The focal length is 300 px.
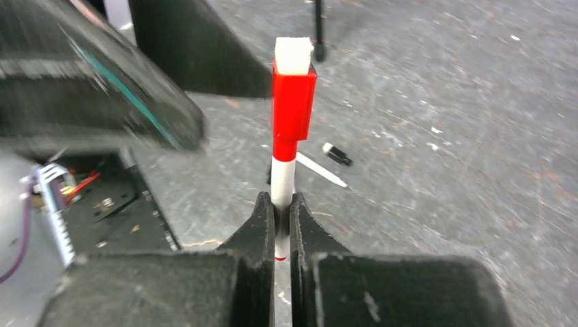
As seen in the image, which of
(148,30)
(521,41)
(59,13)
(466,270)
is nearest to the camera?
(466,270)

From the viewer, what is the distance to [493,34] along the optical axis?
434 mm

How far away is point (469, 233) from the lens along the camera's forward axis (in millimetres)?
327

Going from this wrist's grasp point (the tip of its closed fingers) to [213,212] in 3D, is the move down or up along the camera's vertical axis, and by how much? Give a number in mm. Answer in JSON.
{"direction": "down", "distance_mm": 44}

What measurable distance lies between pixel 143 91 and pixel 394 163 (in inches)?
13.43

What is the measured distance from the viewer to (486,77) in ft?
1.329

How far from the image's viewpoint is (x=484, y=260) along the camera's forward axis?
314 millimetres

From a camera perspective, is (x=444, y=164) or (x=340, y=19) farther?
(x=340, y=19)

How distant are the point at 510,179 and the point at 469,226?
8.0 centimetres

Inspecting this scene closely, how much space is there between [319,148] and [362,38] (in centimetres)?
20.4

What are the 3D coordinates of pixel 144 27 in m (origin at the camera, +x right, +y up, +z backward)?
(-0.072, 0.069, -0.147)

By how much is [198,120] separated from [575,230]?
1.366 ft

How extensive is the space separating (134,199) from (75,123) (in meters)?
0.341

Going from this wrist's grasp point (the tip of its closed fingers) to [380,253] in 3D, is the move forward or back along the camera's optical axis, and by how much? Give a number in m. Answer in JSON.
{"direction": "forward", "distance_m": 0.180}

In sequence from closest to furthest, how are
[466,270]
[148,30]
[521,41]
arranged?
[466,270] → [148,30] → [521,41]

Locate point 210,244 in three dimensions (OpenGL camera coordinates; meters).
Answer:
(-0.093, -0.097, -0.358)

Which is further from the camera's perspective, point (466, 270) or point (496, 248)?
point (496, 248)

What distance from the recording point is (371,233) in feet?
1.115

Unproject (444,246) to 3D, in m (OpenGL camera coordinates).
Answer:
(0.174, -0.091, -0.325)

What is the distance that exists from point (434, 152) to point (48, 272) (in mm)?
508

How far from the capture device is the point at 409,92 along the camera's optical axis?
0.410m

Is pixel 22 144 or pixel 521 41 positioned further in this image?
pixel 521 41

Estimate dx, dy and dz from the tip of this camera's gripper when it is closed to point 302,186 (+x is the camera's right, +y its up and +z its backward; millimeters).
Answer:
(20, -11, -224)

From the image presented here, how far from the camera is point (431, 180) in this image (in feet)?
1.168

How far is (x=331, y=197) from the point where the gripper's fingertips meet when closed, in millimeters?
222

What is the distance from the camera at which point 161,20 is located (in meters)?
0.143

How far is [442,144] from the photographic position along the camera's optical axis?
373 mm
